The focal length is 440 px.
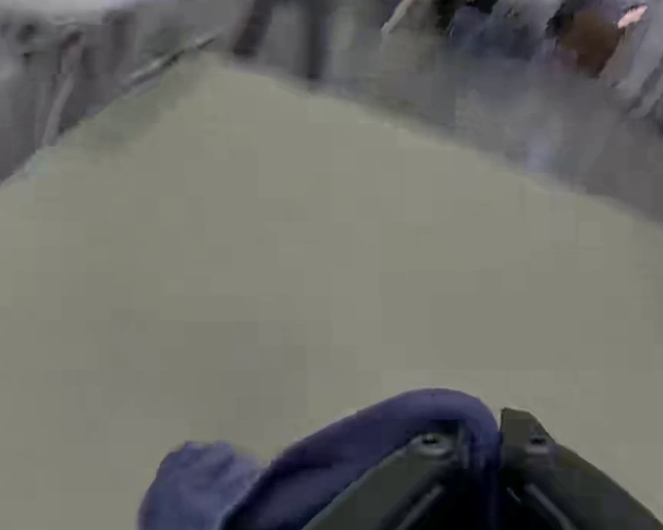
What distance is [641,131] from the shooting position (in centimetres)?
472.6

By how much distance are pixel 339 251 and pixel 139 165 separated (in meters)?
0.45

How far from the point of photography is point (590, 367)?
72.4cm

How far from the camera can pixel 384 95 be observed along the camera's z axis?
2.80m

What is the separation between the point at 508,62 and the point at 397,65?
2509 mm

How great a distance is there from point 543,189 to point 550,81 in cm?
482.8

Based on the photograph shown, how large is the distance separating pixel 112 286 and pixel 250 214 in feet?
0.98

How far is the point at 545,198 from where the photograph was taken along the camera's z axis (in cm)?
119.5

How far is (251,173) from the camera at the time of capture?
36.72 inches

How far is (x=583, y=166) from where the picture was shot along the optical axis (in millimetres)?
2979

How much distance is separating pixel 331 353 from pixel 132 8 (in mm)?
875

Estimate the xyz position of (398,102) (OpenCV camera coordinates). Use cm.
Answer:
(41.1, -107.5, 276.9)

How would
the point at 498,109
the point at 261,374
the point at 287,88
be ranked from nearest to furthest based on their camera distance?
1. the point at 261,374
2. the point at 287,88
3. the point at 498,109

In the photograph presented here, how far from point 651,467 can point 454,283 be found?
510 millimetres

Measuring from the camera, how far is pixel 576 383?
691mm

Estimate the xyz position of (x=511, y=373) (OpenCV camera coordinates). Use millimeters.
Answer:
(295, 191, 689)

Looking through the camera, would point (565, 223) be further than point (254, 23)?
No

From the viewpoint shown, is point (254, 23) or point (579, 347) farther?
point (254, 23)

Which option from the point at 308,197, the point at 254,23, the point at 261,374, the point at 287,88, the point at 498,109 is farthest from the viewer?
the point at 498,109

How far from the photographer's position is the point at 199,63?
126.9 cm

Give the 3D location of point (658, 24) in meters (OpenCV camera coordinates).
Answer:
(4.734, -3.741, 4.632)

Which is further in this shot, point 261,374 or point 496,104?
point 496,104

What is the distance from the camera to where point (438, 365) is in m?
0.68
